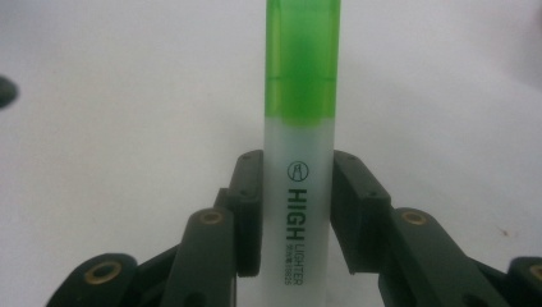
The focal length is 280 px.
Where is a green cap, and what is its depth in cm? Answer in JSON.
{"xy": [302, 64], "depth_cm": 8.1}
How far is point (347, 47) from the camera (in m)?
0.183
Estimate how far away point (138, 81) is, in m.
0.188
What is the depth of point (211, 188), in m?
0.158
